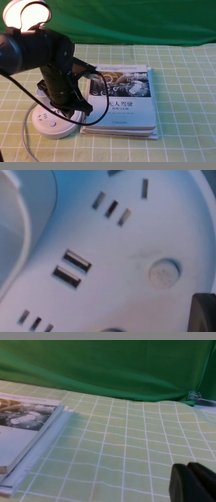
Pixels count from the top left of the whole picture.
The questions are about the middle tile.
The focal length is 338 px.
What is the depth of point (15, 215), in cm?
14.1
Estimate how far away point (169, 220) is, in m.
0.14
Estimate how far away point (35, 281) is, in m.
0.15
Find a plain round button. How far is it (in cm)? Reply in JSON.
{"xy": [164, 273], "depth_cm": 14.3}
